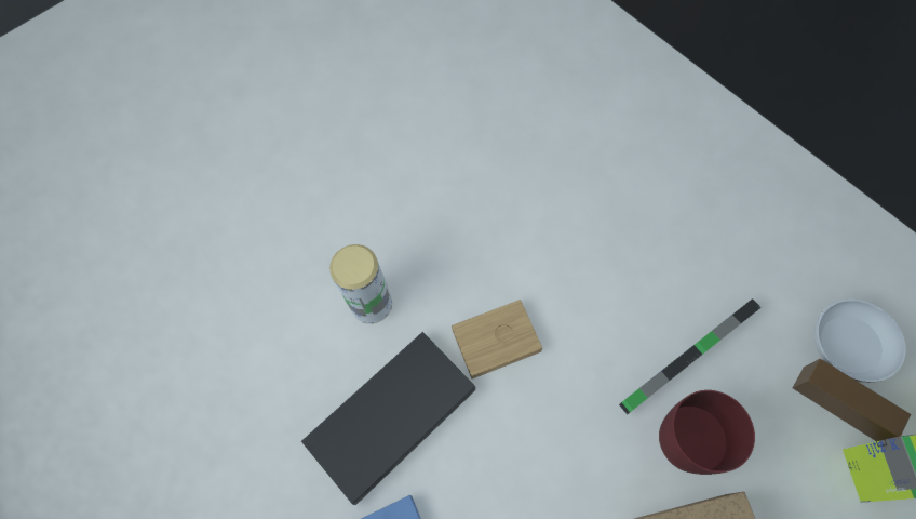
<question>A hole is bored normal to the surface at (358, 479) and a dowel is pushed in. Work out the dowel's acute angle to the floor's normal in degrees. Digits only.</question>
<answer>0</answer>
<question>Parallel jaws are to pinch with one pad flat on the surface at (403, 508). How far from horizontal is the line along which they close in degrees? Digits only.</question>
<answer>90</answer>
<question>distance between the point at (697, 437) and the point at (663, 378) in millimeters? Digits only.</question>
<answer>74</answer>
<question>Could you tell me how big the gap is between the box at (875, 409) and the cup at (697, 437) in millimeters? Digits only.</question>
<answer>98</answer>
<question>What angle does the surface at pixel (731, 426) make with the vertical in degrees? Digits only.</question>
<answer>5</answer>
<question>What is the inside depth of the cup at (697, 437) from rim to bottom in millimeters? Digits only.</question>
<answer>68</answer>
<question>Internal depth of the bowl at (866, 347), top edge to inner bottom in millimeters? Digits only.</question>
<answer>20</answer>
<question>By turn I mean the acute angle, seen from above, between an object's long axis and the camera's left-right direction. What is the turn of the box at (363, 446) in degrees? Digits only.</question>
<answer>43</answer>
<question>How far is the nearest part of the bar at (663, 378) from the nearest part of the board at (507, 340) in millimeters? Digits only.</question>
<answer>109</answer>
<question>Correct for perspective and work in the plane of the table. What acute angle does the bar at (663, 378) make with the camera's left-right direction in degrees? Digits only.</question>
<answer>36</answer>
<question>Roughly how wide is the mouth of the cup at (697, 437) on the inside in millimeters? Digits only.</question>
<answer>82</answer>
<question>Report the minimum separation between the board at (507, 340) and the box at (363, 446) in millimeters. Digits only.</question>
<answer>6</answer>
